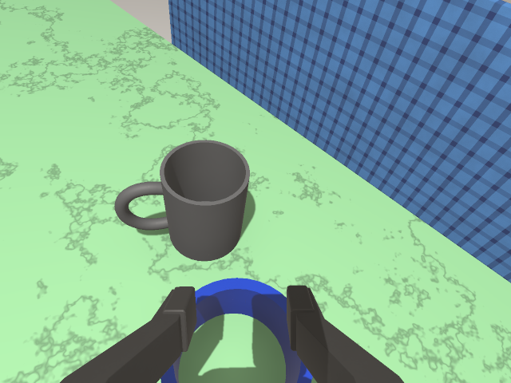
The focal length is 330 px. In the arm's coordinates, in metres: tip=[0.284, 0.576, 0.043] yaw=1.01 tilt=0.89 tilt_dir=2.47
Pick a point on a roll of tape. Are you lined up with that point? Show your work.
Roll of tape: pixel (251, 306)
Where the gripper would land, going straight down: (229, 356)
Gap right in the picture ≈ 0.013 m
Gap up in the picture ≈ 0.030 m
Picture right, in the arm's axes = (cos(yaw), sin(yaw)) = (cos(1.01), sin(1.01)) = (0.532, 0.847)
Picture up, in the arm's axes = (-sin(yaw), cos(yaw)) = (-0.847, 0.532)
Move = gap right · picture right + gap up · picture up = 0.013 · (0.532, 0.847) + 0.030 · (-0.847, 0.532) = (-0.018, 0.027) m
Goal = tip + move = (0.284, 0.576) + (-0.018, 0.027) = (0.266, 0.603) m
Distance to move = √((-0.018)² + 0.027²) = 0.032 m
Lined up (within 0.02 m)? 0.032 ≥ 0.02, so no
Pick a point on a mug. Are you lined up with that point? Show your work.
Mug: pixel (199, 183)
Where the gripper would land, going straight down: (229, 356)
Gap right in the picture ≈ -0.036 m
Gap up in the picture ≈ 0.134 m
Picture right, in the arm's axes = (cos(yaw), sin(yaw)) = (cos(1.01), sin(1.01)) = (0.532, 0.847)
Picture up, in the arm's axes = (-sin(yaw), cos(yaw)) = (-0.847, 0.532)
Move = gap right · picture right + gap up · picture up = -0.036 · (0.532, 0.847) + 0.134 · (-0.847, 0.532) = (-0.133, 0.041) m
Goal = tip + move = (0.284, 0.576) + (-0.133, 0.041) = (0.151, 0.617) m
Distance to move = √((-0.133)² + 0.041²) = 0.139 m
Lined up (within 0.02 m)? 0.139 ≥ 0.02, so no
